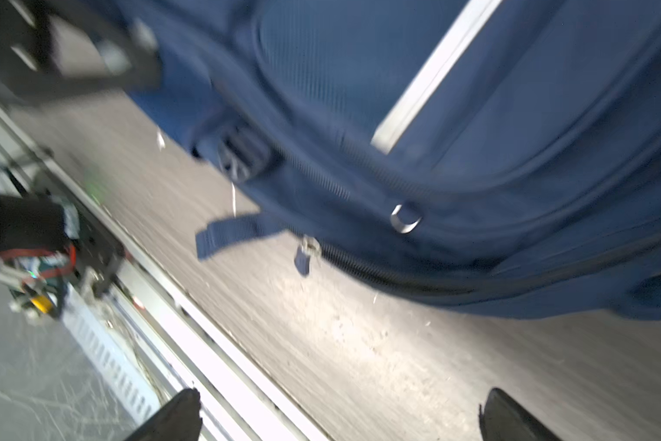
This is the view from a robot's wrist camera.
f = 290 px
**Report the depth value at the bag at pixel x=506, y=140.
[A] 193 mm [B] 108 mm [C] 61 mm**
B

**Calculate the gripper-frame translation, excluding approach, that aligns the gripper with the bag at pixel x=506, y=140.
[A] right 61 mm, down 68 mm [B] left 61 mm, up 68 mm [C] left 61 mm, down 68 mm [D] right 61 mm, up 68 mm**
D

